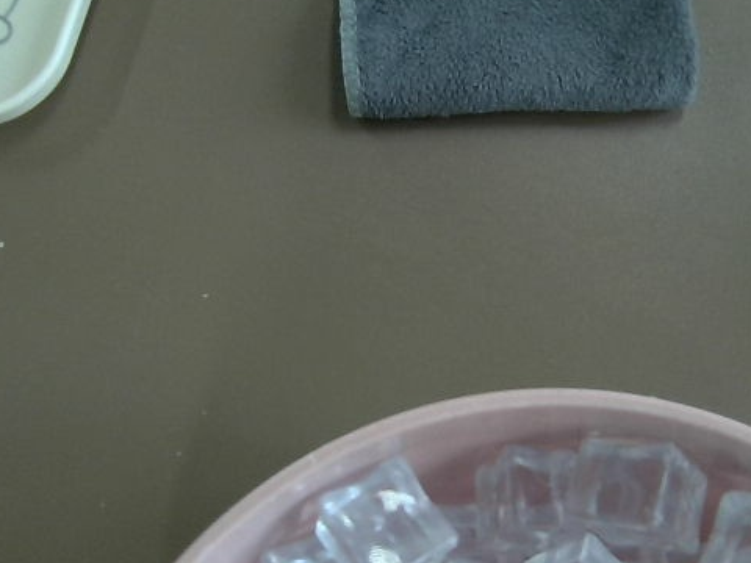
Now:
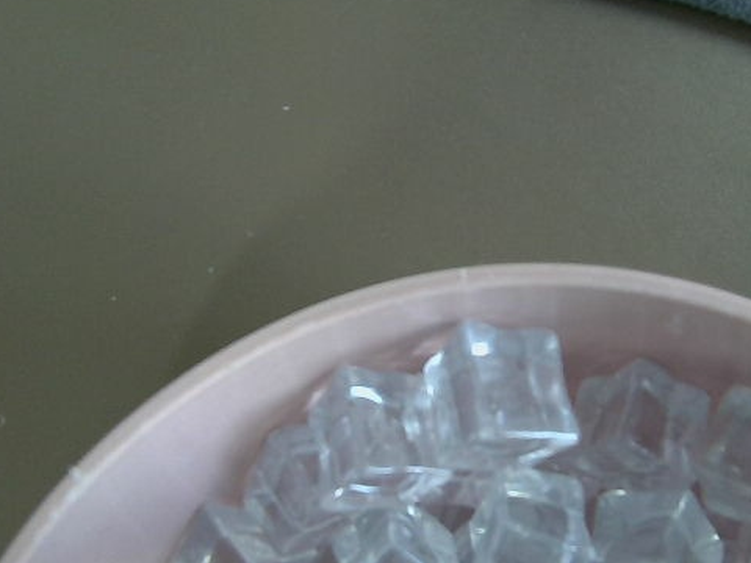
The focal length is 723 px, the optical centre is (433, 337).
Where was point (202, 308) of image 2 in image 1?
[181, 489]
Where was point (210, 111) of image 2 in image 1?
[142, 318]
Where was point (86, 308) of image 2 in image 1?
[81, 521]
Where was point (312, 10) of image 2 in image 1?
[204, 207]
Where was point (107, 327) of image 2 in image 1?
[103, 532]
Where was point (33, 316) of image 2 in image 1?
[36, 542]
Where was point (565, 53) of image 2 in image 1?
[426, 180]
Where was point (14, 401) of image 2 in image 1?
out of view
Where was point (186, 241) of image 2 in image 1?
[152, 435]
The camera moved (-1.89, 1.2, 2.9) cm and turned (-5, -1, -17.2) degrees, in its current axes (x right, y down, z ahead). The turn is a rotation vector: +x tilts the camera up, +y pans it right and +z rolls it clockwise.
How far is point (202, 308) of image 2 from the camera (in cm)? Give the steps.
In image 1: (181, 489)
Lens distortion: small
With the camera's turn undone = (181, 489) rotated by (5, 1, 17.2) degrees = (174, 347)
Parallax in y = 347 - 308 = 39 px
Pixels from centre = 347 - 337 = 10 px
Depth = (focal length · move down - pixels from centre · move ahead) / parallax = (723 · 1.2 - 10 · 2.9) / 39 = (867.6 - 29) / 39 = 838.6 / 39 = 21.5 cm
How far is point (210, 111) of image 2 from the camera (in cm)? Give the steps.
In image 1: (142, 318)
Lens distortion: small
With the camera's turn undone = (142, 318) rotated by (5, 1, 17.2) degrees = (181, 172)
Parallax in y = 172 - 111 = 61 px
Pixels from centre = 172 - 337 = -165 px
Depth = (focal length · move down - pixels from centre · move ahead) / parallax = (723 · 1.2 - (-165) · 2.9) / 61 = (867.6 - (-478.5)) / 61 = 1346.1 / 61 = 22.1 cm
